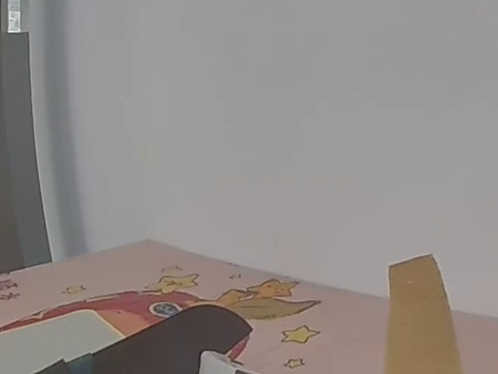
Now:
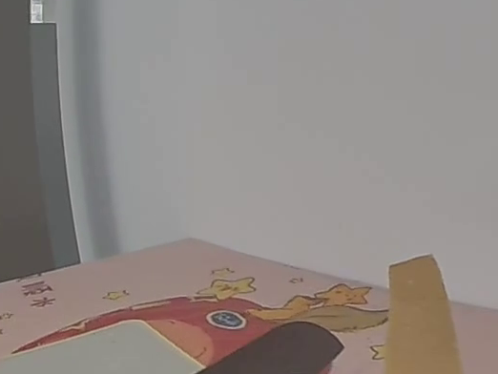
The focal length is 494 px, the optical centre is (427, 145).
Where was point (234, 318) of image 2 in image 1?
[172, 308]
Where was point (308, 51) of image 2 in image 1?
[244, 68]
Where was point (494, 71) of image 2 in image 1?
[394, 86]
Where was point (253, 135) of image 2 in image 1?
[200, 144]
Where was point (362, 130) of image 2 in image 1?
[288, 139]
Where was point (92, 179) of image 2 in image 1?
[62, 185]
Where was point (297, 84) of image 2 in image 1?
[235, 97]
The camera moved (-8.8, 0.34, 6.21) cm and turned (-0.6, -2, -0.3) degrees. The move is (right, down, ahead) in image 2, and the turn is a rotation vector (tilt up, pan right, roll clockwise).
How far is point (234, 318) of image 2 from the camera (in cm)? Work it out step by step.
In image 1: (172, 308)
Lens distortion: too large to triangulate
Depth by eye: about 54.1 cm
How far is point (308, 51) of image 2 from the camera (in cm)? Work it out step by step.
In image 1: (244, 68)
Lens distortion: too large to triangulate
Depth by eye: about 67.3 cm
